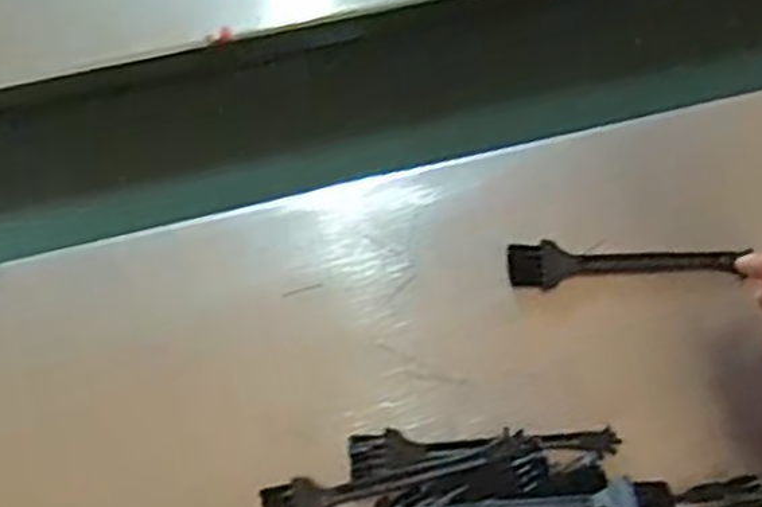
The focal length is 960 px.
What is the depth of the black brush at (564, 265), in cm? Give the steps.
Edges: (507, 273), (749, 251)
Real size across the line of sight ~ 10.4 cm
Size in pixels = sqrt((749 - 507)**2 + (273 - 251)**2) = 243 px
Distance from the camera = focal length * real size / size in pixels = 960 * 10.4 / 243 = 41.1 cm
